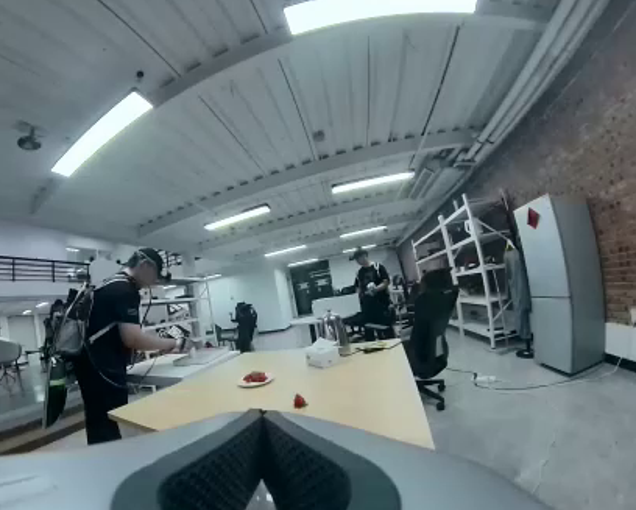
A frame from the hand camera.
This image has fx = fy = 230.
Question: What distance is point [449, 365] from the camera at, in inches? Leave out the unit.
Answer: 98.8

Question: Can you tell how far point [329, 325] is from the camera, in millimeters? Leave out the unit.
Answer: 1124

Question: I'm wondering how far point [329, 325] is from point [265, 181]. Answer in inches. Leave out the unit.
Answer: 105.8

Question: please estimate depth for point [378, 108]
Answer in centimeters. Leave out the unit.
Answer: 249.0

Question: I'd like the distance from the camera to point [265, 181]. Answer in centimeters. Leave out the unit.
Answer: 328.6

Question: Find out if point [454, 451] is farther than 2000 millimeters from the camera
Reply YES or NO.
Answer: NO

